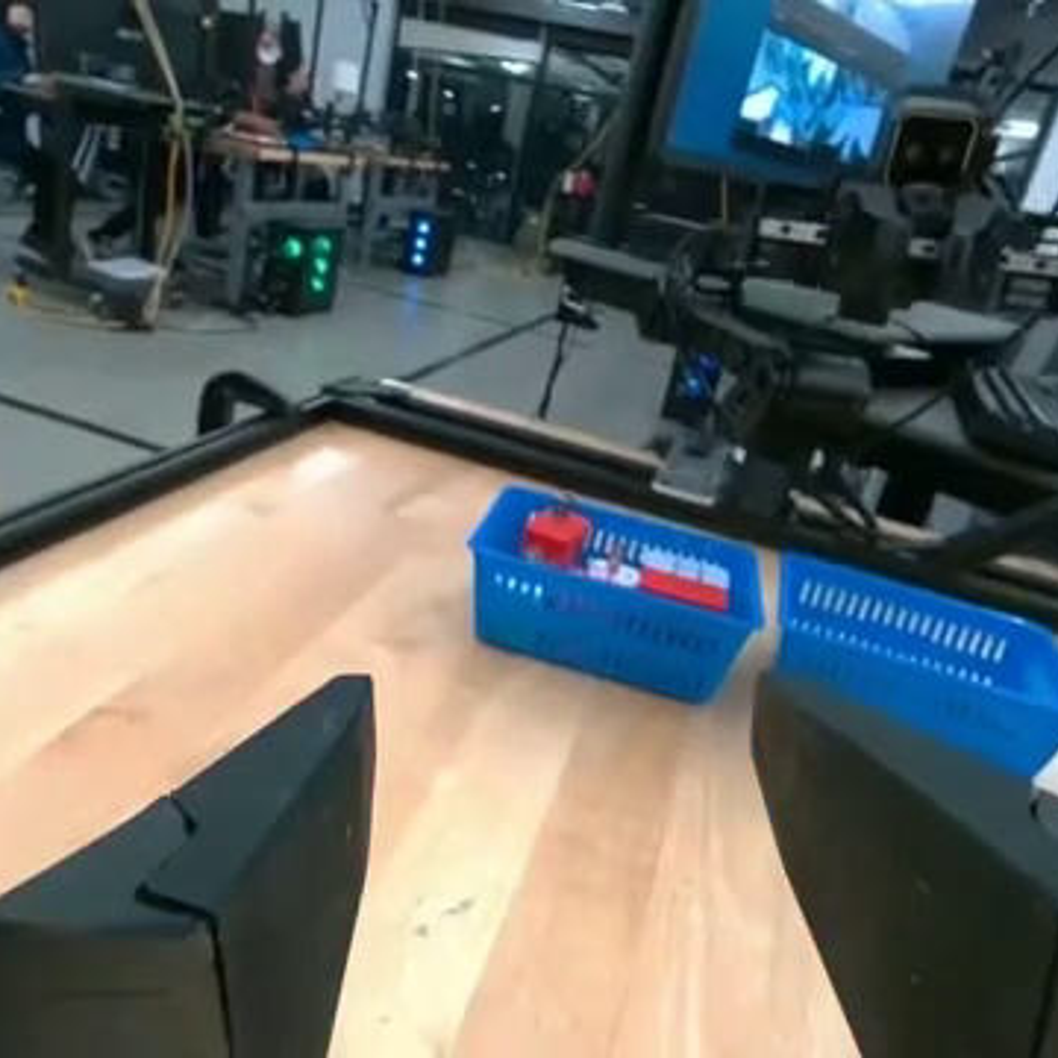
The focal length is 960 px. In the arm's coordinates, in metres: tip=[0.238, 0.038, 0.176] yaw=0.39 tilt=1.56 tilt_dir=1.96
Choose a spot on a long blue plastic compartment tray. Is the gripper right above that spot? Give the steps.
Long blue plastic compartment tray: pixel (559, 615)
Where the gripper would land: below the image
Gap right in the image ≈ 0.063 m
Gap up in the image ≈ 0.348 m
Image right, in the arm's axes = (cos(yaw), sin(yaw)) = (cos(0.39), sin(0.39)) = (0.925, 0.380)
Image up, in the arm's axes = (-sin(yaw), cos(yaw)) = (-0.380, 0.925)
Move = gap right × image right + gap up × image up = 0.063 × (0.925, 0.380) + 0.348 × (-0.380, 0.925) = (-0.074, 0.346) m
New position = tip + move = (0.238, 0.038) + (-0.074, 0.346) = (0.164, 0.384) m
Length of the move = √((-0.074)² + 0.346²) = 0.354 m
Lined up (within 0.02 m)? 0.354 ≥ 0.02, so no
